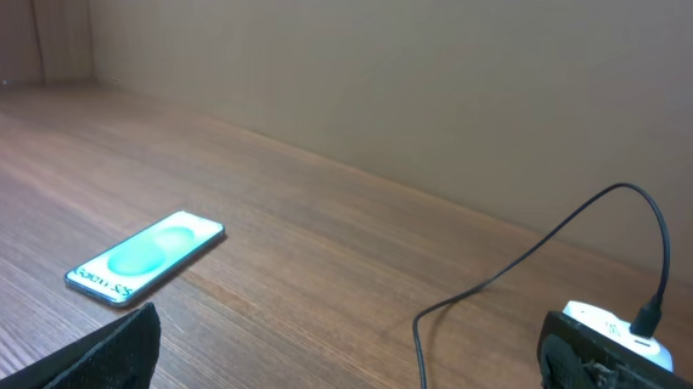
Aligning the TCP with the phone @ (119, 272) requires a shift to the left.
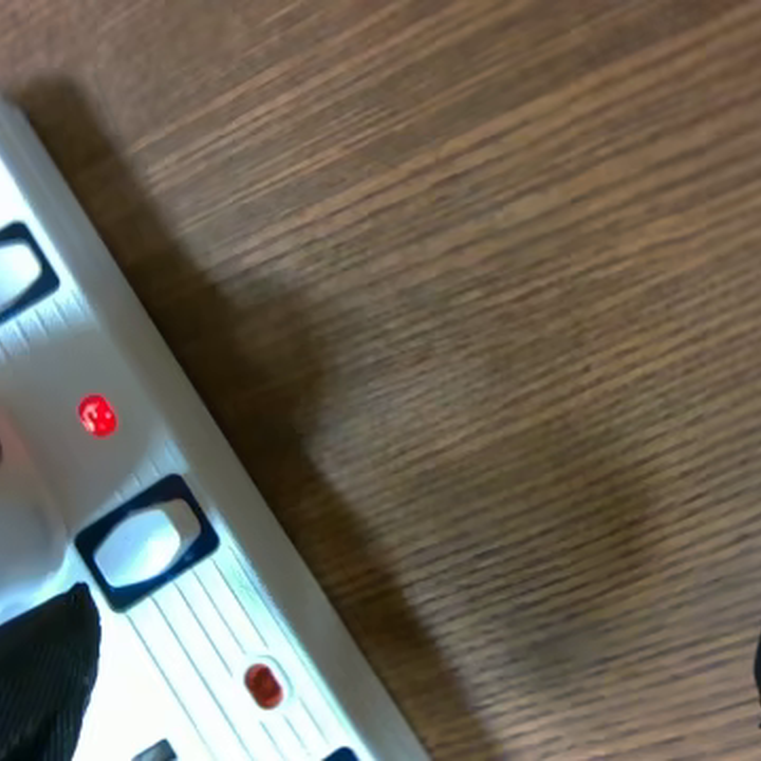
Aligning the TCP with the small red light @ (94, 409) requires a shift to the left.
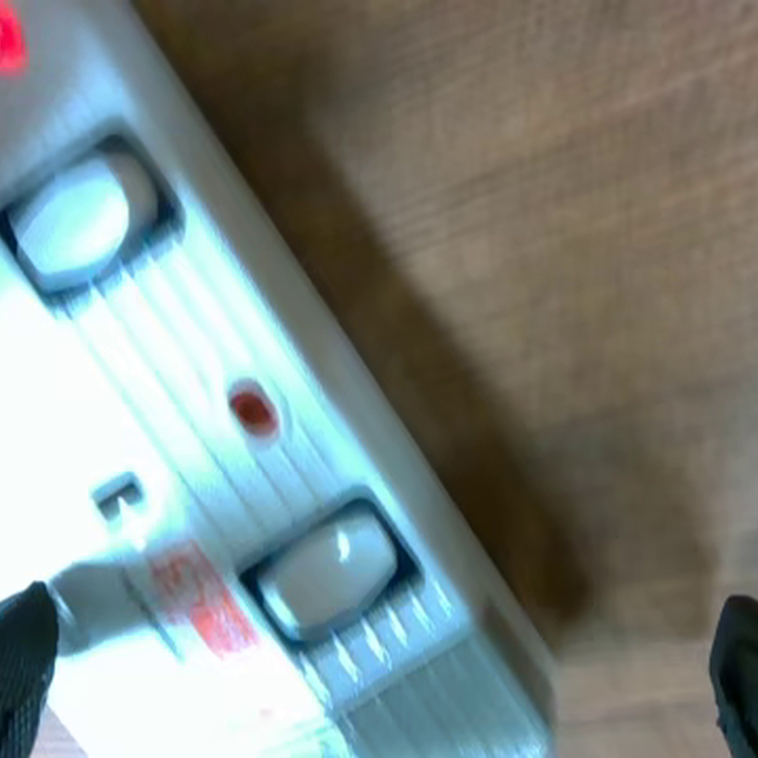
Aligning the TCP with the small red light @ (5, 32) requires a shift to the left.
